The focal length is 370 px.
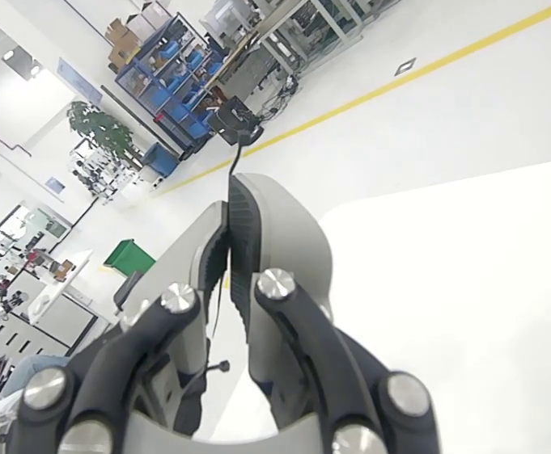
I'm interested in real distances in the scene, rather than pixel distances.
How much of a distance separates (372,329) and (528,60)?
1.75 m

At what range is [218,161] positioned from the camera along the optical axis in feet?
12.73

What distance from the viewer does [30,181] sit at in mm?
5506

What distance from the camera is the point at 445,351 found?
0.34m

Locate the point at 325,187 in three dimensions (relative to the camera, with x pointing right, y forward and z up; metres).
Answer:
(0.262, 2.102, 0.242)

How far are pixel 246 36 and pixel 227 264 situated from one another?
412.0cm

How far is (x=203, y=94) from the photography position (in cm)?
412.1

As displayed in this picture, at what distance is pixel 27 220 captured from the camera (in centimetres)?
541.0

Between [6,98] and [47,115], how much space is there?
0.68m

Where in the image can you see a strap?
(232, 162)

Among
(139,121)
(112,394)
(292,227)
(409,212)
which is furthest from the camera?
(139,121)

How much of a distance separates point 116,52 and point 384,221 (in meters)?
4.38

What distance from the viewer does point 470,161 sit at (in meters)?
1.50

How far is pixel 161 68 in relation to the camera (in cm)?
406.1

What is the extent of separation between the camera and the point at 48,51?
3782 millimetres

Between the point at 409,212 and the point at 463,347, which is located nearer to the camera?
the point at 463,347

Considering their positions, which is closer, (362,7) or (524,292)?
(524,292)

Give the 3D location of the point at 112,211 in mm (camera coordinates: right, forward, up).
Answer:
(-2664, 5512, 274)
